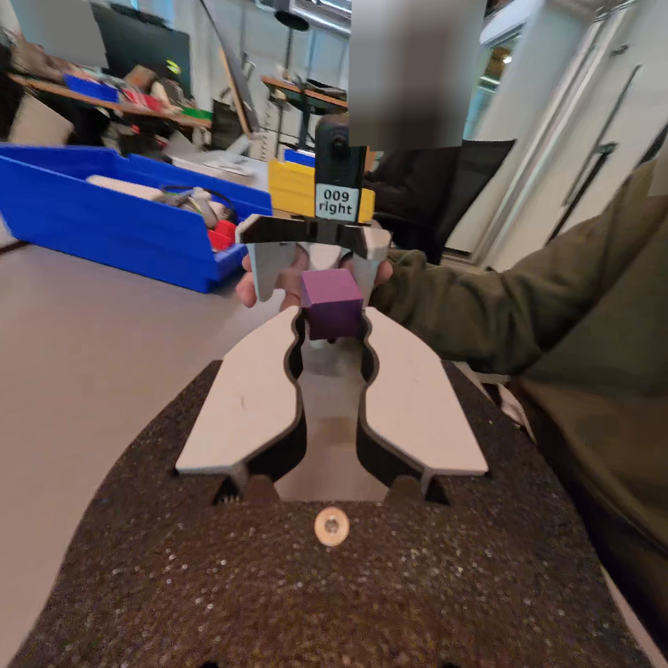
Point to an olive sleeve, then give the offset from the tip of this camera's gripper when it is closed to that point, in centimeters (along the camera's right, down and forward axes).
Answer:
(470, 307), offset (18.2, -2.5, 23.0)

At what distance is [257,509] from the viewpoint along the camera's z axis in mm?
51

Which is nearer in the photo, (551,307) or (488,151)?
(551,307)

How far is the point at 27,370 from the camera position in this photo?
0.217 metres

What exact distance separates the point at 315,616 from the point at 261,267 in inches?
7.19

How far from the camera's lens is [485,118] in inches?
129.82

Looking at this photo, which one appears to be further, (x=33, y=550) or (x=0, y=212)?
(x=0, y=212)

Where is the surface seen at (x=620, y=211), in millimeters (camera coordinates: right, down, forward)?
(305, -131, 298)

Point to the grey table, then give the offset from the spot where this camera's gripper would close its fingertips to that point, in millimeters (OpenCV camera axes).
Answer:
[90, 343], offset (-219, 19, 109)

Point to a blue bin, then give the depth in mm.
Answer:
(108, 224), 322 mm

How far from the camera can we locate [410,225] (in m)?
0.983

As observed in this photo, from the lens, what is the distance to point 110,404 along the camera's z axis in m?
0.211

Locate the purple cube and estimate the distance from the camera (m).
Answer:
(332, 303), 0.125 m

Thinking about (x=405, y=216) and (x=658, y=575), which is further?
(x=405, y=216)

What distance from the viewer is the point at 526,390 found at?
0.335 meters

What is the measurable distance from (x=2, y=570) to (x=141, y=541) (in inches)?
6.37

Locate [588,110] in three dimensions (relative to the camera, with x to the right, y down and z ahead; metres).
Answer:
(2.499, -2.202, 2.756)

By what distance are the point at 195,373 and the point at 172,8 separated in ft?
25.062

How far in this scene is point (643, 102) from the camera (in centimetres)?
229.8

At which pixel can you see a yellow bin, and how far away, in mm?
(289,188), 722 mm

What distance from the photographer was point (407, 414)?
0.074 m

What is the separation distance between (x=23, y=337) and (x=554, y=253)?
0.568m
